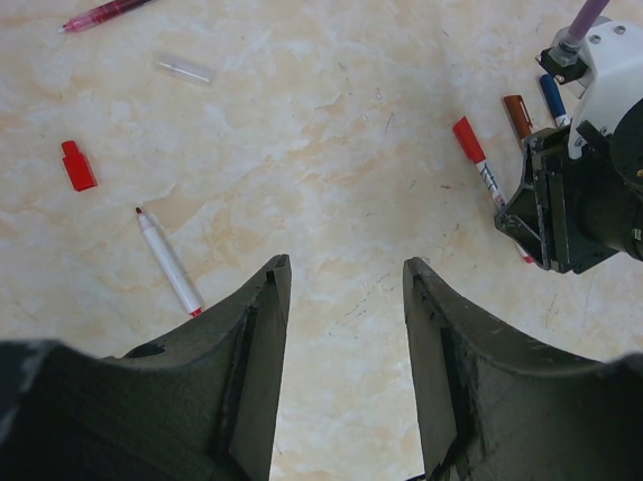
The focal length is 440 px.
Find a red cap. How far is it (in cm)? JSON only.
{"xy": [464, 132], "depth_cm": 38.1}
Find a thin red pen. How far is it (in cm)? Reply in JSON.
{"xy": [91, 18], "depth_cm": 31.0}
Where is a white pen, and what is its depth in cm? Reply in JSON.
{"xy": [186, 295], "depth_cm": 30.9}
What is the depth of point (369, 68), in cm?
37.1
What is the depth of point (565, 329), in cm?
39.4
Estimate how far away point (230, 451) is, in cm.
7.7
